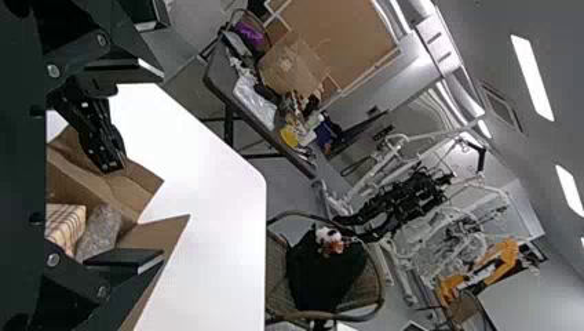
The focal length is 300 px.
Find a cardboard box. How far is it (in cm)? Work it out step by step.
Position in the image: (292, 68)
Edges: (271, 48), (315, 92)
Apparent span = sqrt((315 - 271)^2 + (92 - 48)^2) = 62 px
Actual span ≈ 38.3 cm
Depth = focal length * actual span / apparent span = 300 * 38.3 / 62 = 185.3 cm
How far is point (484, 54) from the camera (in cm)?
410.0
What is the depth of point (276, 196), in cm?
286.7
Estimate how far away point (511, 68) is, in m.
3.69
